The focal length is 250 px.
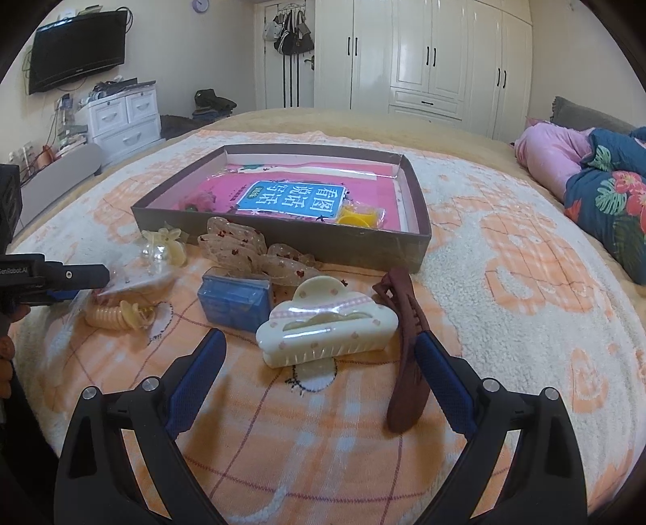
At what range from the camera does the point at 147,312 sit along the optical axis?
141 mm

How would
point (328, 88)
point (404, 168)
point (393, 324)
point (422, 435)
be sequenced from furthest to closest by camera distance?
point (328, 88)
point (404, 168)
point (393, 324)
point (422, 435)

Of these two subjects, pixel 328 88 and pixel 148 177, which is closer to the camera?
pixel 148 177

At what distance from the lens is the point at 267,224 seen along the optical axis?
0.19 m

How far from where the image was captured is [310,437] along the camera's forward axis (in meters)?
0.10

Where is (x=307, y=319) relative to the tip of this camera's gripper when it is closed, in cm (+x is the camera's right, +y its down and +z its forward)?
(-0.8, -0.8, 0.1)

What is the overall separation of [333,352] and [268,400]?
43 mm

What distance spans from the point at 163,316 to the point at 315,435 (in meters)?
0.13

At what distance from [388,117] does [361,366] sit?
1412mm

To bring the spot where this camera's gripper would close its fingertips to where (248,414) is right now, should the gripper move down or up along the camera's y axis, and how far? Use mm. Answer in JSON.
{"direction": "down", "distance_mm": 38}

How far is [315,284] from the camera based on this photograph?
138 millimetres

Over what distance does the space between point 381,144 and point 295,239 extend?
0.45m

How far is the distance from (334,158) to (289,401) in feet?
1.13

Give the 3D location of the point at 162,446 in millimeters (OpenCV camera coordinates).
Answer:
(-40, 45, 40)

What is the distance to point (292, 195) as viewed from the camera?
0.29 meters

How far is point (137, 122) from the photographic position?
3.410 ft

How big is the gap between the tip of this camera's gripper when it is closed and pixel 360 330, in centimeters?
2.0

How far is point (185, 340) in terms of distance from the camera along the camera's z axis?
0.14 metres

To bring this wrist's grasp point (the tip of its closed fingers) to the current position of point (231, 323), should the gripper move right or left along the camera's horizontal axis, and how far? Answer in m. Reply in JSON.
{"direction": "left", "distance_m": 0.056}

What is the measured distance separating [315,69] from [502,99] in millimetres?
2014

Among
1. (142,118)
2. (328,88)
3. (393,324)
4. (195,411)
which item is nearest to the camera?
(195,411)

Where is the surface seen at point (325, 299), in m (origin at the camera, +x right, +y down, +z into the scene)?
(0.003, 0.019, 0.139)

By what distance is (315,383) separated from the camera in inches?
4.76

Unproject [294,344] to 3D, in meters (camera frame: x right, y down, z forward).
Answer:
(-0.013, 0.039, 0.118)

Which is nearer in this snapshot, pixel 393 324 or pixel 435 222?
pixel 393 324

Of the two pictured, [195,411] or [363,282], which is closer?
[195,411]

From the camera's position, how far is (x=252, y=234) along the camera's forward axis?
176mm
